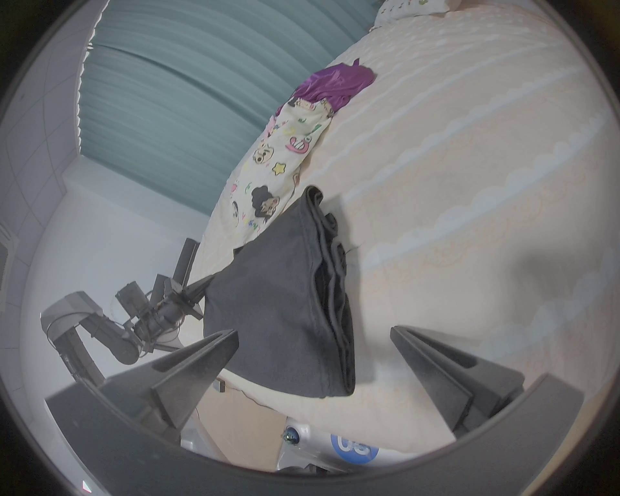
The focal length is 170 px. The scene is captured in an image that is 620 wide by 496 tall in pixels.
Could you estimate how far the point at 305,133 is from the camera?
26.8 cm

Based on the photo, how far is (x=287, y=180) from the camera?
24.7cm

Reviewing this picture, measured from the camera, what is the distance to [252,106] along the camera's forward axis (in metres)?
1.147

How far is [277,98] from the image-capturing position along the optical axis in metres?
1.106

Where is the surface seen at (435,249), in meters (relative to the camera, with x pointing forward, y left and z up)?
(0.090, -0.079, 0.000)

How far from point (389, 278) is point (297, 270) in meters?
0.072

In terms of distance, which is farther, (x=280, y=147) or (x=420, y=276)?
(x=280, y=147)

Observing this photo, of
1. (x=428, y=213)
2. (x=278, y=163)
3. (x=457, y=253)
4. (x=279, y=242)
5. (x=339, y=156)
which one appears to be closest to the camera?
(x=457, y=253)

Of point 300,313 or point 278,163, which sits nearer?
point 300,313

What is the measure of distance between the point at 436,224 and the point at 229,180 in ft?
4.836

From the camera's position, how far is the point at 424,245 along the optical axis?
0.096 metres

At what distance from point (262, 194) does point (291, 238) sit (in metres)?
0.134

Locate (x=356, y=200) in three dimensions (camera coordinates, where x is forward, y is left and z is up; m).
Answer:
(0.157, -0.045, 0.047)

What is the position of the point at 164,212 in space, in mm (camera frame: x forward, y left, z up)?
(1917, 2088, 510)

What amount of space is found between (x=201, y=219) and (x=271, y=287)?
9.048 ft

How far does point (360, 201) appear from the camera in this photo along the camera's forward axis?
0.497 ft

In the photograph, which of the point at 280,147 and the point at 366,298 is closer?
the point at 366,298

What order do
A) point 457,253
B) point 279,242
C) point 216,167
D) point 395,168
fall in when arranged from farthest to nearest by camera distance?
1. point 216,167
2. point 279,242
3. point 395,168
4. point 457,253

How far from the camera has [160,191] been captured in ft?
6.093

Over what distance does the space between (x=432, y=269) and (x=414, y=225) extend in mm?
34

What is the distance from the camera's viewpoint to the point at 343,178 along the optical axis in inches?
7.17

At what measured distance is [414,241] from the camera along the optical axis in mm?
102
